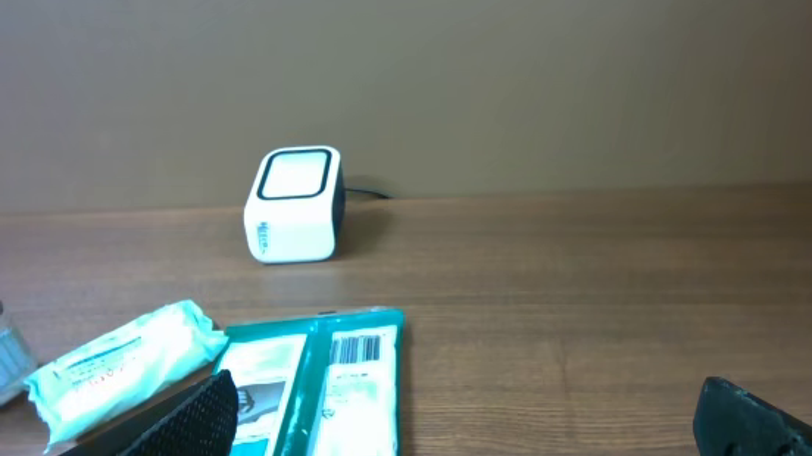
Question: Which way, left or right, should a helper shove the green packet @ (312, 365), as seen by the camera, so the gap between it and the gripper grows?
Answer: Left

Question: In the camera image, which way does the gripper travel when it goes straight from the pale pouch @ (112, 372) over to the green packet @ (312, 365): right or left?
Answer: Right

